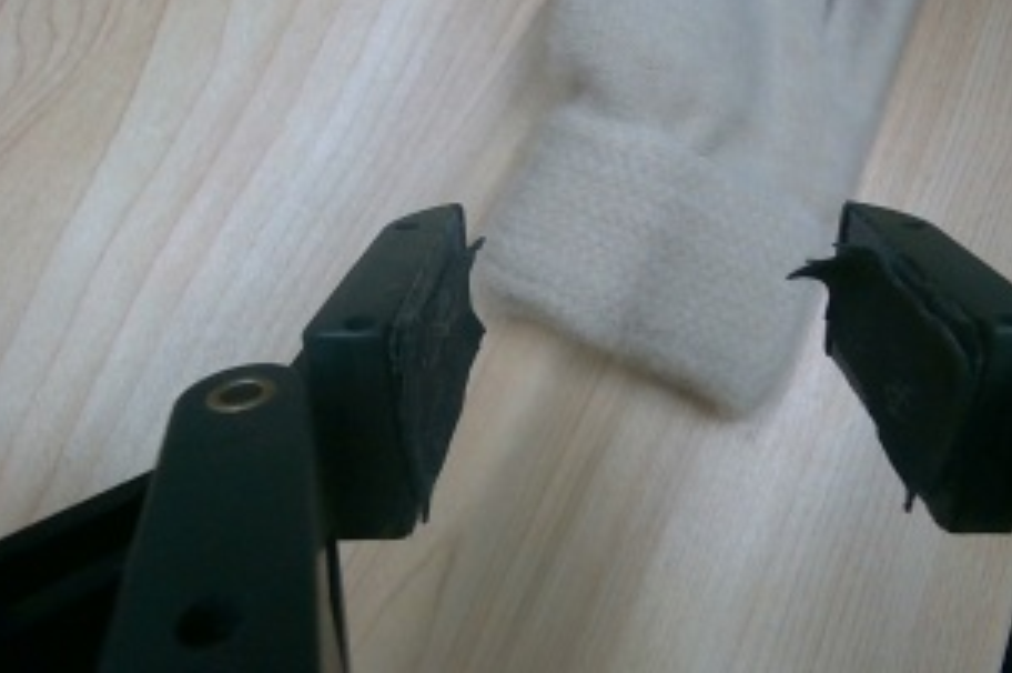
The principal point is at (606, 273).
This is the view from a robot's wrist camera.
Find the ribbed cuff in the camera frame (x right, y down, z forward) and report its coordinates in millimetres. 10, -2, 164
